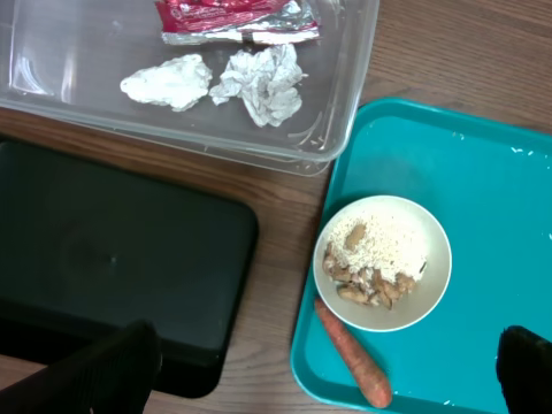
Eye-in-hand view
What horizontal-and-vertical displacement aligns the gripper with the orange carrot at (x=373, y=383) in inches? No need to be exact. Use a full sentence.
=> Lining up the fingers on the orange carrot at (x=373, y=383) means moving them 2 in to the right and 9 in down.
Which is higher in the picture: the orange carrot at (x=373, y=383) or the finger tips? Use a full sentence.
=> The finger tips are higher in the picture.
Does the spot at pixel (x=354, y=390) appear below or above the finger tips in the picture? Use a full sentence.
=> In the picture, the spot at pixel (x=354, y=390) is below the finger tips.
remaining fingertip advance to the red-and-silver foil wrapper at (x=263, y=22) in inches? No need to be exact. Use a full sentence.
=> Along the tool axis, the red-and-silver foil wrapper at (x=263, y=22) sits beyond the tool tip by 11 in.
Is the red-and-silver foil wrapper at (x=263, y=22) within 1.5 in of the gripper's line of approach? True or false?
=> False
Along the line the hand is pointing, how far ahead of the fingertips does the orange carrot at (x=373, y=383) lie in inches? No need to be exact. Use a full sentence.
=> Along the tool axis, the orange carrot at (x=373, y=383) sits beyond the tool tip by 7 in.
